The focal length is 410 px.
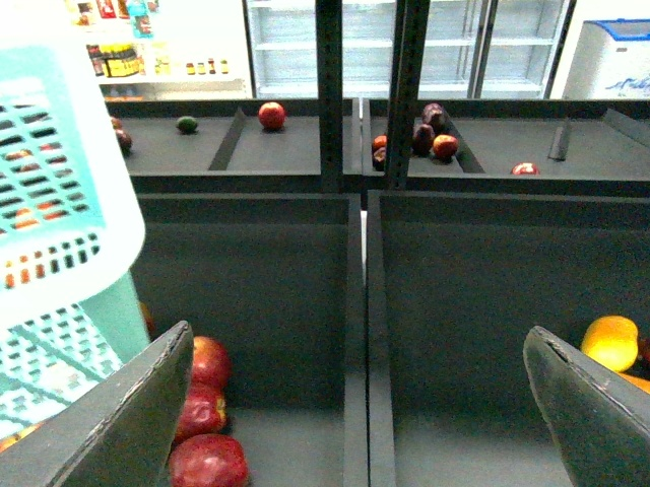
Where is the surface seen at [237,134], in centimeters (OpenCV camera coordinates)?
(-30.9, -40.0, 141.4)

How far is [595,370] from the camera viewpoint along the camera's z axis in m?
0.080

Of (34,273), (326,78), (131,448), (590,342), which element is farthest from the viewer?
(326,78)

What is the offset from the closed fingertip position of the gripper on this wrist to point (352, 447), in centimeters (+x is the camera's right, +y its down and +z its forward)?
(2.2, 19.1, 32.9)

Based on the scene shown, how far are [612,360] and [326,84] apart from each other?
69.6 centimetres

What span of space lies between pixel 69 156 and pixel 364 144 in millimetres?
1009

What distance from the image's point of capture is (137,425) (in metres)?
0.075

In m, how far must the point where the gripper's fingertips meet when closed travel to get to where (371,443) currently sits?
0.385

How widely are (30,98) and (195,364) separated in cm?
35.5

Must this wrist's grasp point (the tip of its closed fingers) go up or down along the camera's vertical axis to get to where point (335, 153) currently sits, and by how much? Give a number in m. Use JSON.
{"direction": "up", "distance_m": 0.240}

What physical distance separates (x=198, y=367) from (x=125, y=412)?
50.2cm

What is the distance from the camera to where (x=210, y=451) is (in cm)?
44.4

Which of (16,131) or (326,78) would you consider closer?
(16,131)

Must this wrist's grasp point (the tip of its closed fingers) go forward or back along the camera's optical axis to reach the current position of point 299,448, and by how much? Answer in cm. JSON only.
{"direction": "forward", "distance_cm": 38.8}

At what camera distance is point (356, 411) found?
1.537 ft

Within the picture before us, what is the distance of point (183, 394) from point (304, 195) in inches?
32.76

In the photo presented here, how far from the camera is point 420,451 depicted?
484mm

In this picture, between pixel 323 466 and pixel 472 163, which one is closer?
pixel 323 466

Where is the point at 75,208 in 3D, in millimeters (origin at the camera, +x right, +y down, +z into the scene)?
(-241, -39, 387)

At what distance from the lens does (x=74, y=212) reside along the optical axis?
0.396 m

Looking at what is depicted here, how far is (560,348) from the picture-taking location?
0.087 metres

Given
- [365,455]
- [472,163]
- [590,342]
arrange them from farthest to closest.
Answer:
[472,163], [590,342], [365,455]

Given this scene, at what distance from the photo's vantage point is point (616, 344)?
0.550 m

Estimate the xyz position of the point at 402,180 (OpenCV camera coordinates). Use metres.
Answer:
(0.179, -0.158, 0.937)

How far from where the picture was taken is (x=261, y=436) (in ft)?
1.646

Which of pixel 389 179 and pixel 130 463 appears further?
pixel 389 179

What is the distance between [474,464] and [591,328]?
0.941 feet
